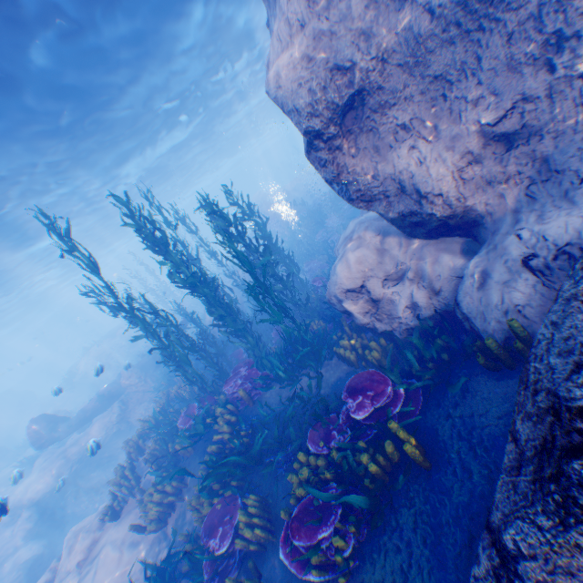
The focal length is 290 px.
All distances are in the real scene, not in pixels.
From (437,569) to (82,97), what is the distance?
1747 centimetres

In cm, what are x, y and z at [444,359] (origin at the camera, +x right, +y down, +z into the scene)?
(286, 127, 546)

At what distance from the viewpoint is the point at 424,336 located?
610 centimetres

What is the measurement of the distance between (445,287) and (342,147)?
3.54 m

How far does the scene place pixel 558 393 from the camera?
8.78 feet

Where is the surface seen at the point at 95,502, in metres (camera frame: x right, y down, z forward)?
(-12.27, 13.18, 18.22)

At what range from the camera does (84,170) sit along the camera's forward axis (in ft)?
57.5

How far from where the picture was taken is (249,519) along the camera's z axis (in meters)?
5.91

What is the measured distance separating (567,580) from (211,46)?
20.9 m

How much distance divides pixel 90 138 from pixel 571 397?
1989cm

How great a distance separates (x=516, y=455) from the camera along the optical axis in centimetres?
299

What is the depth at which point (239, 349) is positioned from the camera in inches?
492

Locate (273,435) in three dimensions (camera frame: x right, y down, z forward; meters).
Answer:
(-0.43, 3.47, 7.00)

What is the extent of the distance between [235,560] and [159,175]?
103 feet

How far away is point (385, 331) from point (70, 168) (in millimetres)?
18977

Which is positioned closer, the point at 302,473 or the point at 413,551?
the point at 413,551

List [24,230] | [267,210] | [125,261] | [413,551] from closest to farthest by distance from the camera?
[413,551] → [24,230] → [267,210] → [125,261]

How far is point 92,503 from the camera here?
18.2 meters

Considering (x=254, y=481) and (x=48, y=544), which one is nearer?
(x=254, y=481)

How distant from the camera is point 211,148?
34.8 metres

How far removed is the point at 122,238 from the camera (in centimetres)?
4522

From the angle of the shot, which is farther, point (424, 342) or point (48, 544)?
point (48, 544)

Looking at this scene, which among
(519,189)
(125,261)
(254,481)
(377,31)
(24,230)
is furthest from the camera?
(125,261)
